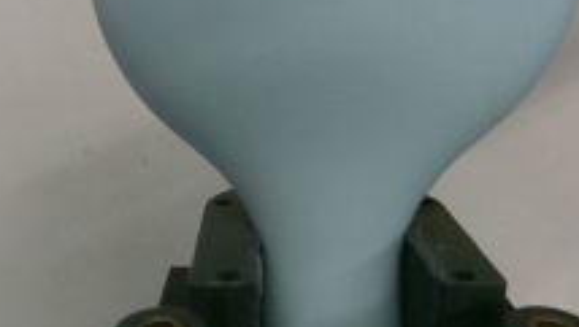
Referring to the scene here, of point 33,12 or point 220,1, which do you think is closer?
point 220,1

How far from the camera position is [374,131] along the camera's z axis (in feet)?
0.268

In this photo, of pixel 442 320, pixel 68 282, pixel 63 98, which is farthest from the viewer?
pixel 63 98

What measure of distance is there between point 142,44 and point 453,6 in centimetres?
4.1

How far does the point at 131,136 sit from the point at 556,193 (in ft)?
0.469

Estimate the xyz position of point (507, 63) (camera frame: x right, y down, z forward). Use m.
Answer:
(0.030, -0.014, 0.081)

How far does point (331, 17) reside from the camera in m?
0.076

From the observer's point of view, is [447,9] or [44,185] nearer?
[447,9]

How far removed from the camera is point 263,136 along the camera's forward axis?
8.2 centimetres

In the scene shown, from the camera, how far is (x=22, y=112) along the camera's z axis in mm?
182

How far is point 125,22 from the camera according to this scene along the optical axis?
79 mm

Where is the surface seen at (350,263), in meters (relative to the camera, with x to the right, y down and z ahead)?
(0.009, 0.015, 0.086)

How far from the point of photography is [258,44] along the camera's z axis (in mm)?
78

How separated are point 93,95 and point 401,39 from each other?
5.42 inches

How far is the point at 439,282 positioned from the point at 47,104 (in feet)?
0.496

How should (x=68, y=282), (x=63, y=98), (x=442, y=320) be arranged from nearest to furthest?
(x=442, y=320) → (x=68, y=282) → (x=63, y=98)

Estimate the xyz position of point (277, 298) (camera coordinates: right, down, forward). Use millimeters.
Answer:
(-2, 20, 87)

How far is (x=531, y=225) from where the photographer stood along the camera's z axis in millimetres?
194

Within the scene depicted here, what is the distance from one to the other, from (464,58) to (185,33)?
3.7cm

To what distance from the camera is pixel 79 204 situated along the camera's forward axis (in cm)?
17.0

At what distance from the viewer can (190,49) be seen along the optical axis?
0.079 meters

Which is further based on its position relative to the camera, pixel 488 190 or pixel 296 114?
pixel 488 190

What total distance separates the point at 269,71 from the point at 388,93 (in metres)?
0.016
